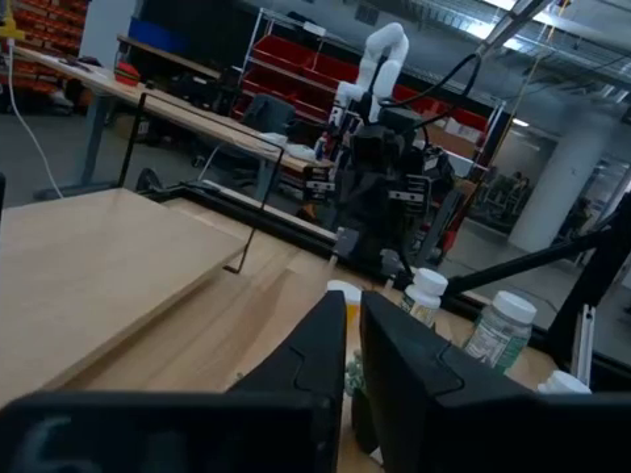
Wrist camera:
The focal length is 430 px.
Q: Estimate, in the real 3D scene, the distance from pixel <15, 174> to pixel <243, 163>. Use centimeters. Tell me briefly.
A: The distance from pixel <15, 174> to pixel <243, 163> is 152.0 centimeters.
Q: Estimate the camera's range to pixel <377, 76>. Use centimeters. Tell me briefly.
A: Pixel <377, 76> is at a depth of 236.9 centimeters.
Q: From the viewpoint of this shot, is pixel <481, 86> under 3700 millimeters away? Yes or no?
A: No
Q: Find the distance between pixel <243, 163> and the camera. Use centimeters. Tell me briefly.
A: In camera coordinates, pixel <243, 163> has a depth of 333.6 centimeters.
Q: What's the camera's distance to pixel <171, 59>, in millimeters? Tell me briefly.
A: Pixel <171, 59> has a depth from the camera of 4737 millimeters.
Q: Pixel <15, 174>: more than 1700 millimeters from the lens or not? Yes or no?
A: Yes
